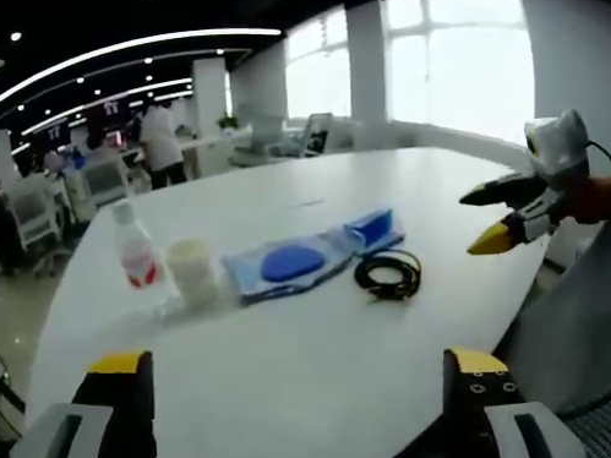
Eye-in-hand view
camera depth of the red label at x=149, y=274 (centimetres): 29.0
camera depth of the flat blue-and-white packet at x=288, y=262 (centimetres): 42.6
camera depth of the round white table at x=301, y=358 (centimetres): 26.6
